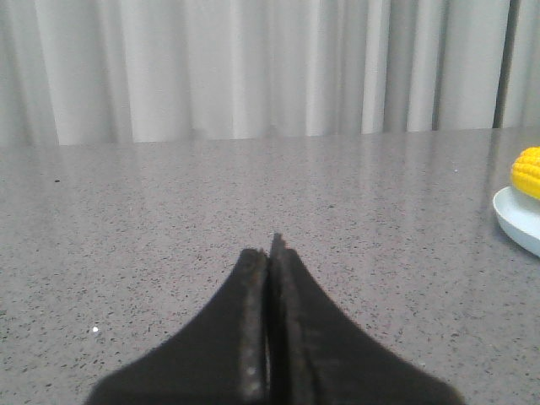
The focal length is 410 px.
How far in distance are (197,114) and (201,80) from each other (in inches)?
2.39

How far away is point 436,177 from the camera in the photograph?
0.52m

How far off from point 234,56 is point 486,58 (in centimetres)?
44.2

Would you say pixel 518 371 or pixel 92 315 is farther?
pixel 92 315

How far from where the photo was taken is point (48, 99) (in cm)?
71.2

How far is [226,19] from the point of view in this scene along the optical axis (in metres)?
0.69

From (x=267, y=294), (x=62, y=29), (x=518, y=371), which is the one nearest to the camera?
(x=267, y=294)

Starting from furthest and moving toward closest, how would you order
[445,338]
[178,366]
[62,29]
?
[62,29] → [445,338] → [178,366]

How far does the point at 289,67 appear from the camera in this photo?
28.64 inches

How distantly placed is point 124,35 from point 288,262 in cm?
67.6

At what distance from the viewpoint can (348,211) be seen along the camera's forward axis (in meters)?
0.42

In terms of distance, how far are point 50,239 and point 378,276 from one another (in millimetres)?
293

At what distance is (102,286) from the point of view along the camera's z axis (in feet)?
1.00

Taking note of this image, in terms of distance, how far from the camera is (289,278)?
99 millimetres

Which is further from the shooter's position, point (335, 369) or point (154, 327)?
point (154, 327)

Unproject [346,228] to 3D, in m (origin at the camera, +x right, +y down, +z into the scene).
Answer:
(0.070, 0.041, 0.384)

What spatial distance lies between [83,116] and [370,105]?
0.51m

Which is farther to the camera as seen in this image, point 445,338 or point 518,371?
point 445,338

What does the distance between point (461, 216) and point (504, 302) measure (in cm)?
14.2

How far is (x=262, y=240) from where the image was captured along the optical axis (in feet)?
1.20

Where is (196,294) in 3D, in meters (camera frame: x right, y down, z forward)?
(-0.052, 0.078, 0.291)

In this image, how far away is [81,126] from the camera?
73.0 cm

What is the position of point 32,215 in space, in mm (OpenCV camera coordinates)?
(-251, 33, 440)
